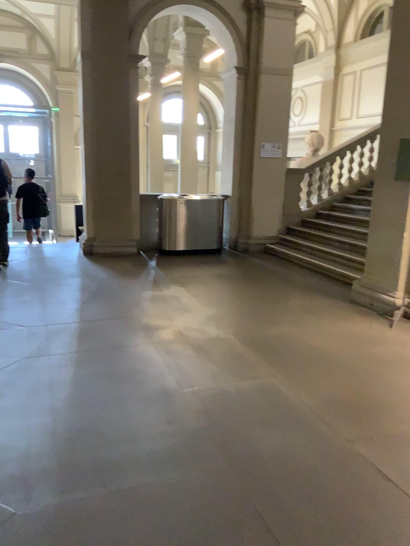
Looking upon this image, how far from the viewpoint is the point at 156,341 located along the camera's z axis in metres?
3.95

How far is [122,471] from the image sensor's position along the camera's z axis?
2.26 metres

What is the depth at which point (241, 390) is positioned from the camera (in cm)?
312

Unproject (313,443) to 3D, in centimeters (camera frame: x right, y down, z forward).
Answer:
(61, 99, 254)

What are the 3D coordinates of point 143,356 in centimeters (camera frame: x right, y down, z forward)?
(-49, 72, 363)

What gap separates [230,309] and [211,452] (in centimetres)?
250

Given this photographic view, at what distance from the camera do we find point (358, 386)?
3236 millimetres

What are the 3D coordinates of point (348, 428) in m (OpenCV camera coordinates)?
(0.86, 0.96, 2.69)

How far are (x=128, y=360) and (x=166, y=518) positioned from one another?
1677mm

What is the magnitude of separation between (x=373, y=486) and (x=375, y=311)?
290 centimetres

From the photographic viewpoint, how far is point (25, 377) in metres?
3.19

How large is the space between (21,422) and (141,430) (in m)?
0.71

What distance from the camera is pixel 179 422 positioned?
2707 mm

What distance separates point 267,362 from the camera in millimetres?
3574

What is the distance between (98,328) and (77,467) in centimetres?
200

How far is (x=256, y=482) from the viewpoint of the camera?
7.27ft

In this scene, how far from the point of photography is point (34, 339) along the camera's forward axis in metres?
3.89
